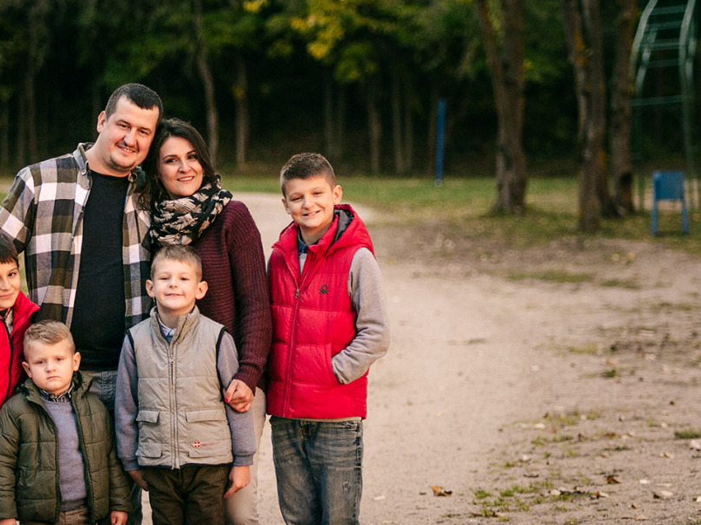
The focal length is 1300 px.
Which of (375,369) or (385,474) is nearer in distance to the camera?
(385,474)

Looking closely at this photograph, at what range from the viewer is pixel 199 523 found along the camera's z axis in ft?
15.4

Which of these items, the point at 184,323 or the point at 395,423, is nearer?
the point at 184,323

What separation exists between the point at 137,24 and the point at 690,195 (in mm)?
29474

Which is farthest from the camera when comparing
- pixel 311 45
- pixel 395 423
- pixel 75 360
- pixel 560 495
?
pixel 311 45

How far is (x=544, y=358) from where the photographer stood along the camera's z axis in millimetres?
11964

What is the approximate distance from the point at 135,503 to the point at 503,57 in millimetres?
24398

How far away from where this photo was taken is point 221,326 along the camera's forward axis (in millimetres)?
4743

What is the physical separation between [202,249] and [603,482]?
3.71 m

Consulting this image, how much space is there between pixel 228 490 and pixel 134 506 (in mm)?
375

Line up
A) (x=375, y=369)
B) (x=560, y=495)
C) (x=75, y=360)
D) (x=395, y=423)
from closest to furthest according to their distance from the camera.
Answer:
(x=75, y=360) < (x=560, y=495) < (x=395, y=423) < (x=375, y=369)

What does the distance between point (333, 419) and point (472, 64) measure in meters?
41.2

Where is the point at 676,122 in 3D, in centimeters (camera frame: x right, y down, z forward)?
(1342, -577, 5405)

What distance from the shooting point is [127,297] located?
4.86 meters

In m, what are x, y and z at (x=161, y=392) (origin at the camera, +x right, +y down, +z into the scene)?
(-0.67, 0.46, 4.63)

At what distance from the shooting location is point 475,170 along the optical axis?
52754 mm

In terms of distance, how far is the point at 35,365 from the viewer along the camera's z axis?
4571mm

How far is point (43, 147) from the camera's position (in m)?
58.6

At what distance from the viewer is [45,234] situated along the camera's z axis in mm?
4772

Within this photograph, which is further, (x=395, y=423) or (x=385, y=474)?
(x=395, y=423)

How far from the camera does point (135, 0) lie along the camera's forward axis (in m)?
51.3

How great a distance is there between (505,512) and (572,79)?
47.5m

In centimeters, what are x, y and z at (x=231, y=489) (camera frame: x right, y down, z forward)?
(-44, 83, 477)
